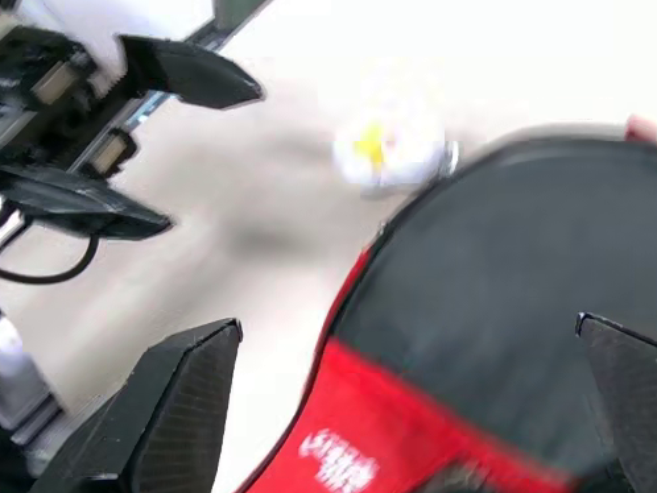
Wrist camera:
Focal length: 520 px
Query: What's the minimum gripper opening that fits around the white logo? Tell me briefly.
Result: The white logo has a width of 1.9 centimetres.
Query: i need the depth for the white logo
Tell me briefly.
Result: Seen from the camera, the white logo lies at a depth of 21.0 centimetres.
